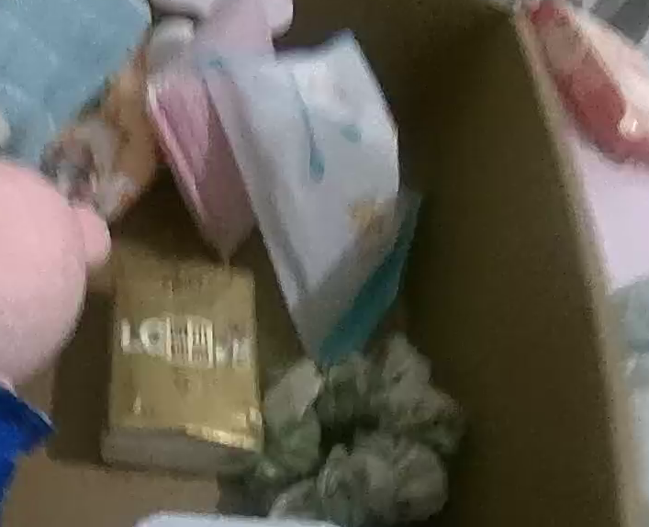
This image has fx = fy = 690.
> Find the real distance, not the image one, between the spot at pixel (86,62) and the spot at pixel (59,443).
~17.7 centimetres
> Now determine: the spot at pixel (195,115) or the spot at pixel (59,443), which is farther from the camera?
That would be the spot at pixel (195,115).
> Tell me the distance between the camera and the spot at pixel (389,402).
Roughly 23.3 centimetres from the viewpoint.
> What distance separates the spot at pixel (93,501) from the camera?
Roughly 21.8 centimetres.
